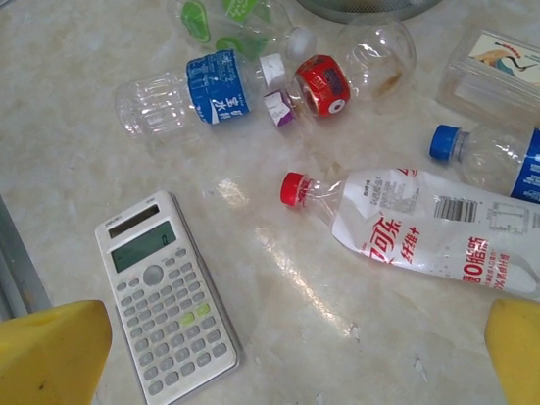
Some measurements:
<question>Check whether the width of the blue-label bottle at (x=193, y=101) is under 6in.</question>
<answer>yes</answer>
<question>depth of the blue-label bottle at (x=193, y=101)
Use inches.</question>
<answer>That's 13.8in.</answer>
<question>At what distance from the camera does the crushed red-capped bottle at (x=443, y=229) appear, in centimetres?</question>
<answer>29.1cm, roughly.</answer>
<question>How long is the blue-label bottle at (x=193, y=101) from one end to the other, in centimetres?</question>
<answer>That's around 15.8cm.</answer>
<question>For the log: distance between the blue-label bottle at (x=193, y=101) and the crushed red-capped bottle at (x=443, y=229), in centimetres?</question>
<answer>About 23.9cm.</answer>
